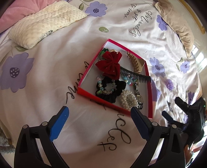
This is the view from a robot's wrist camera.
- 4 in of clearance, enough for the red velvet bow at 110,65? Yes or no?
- Yes
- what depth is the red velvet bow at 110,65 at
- 8.3 in
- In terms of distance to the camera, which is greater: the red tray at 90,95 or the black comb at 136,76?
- The black comb
